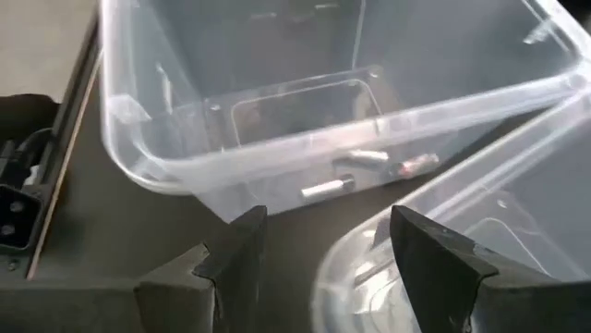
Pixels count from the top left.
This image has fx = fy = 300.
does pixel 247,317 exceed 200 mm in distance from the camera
no
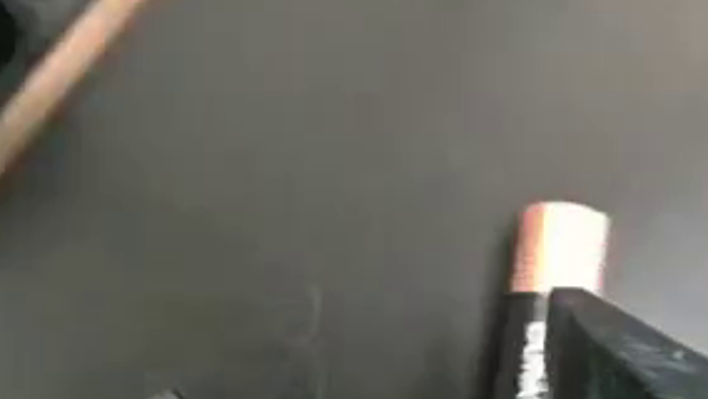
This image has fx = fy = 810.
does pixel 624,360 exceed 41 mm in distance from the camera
yes
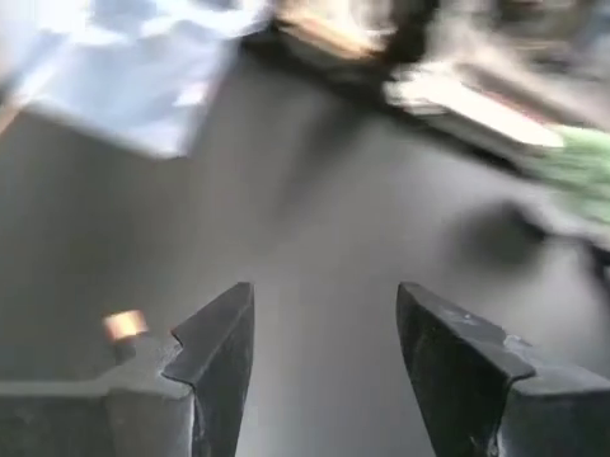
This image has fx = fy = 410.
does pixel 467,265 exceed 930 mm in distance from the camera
no
